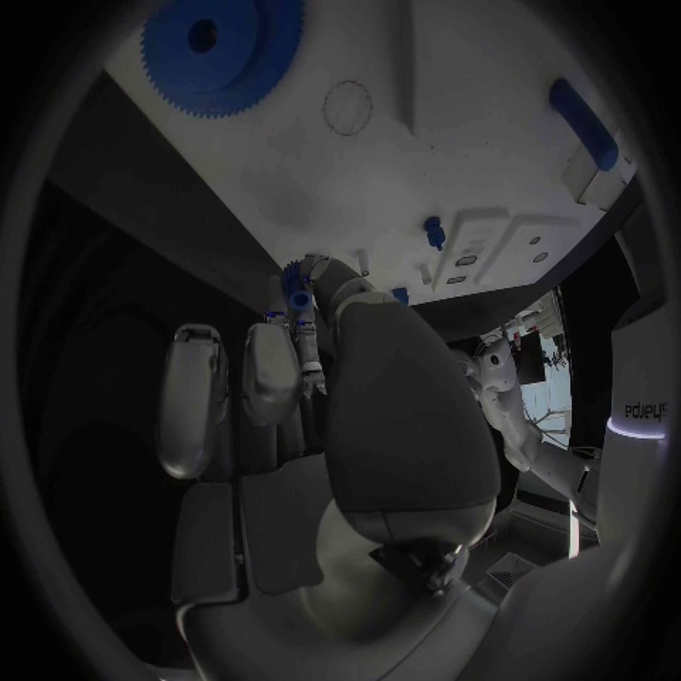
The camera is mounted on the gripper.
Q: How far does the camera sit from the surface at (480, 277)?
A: From the lens, the surface at (480, 277) is about 203 millimeters away.
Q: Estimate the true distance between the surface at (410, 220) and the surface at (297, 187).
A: The estimated distance from the surface at (297, 187) to the surface at (410, 220) is 89 millimeters.
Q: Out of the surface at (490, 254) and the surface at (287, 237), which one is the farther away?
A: Checking the surface at (490, 254) against the surface at (287, 237), the farther from the camera turns out to be the surface at (490, 254).
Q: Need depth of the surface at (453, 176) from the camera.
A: The distance from the camera to the surface at (453, 176) is 95 millimeters.
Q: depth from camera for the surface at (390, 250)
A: The depth of the surface at (390, 250) is 166 millimeters.
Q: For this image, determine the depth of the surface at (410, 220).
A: The camera is separated from the surface at (410, 220) by 133 millimeters.
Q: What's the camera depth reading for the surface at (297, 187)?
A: From the lens, the surface at (297, 187) is about 101 millimeters away.
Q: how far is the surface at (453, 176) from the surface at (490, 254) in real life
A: The distance from the surface at (490, 254) to the surface at (453, 176) is 112 millimeters.
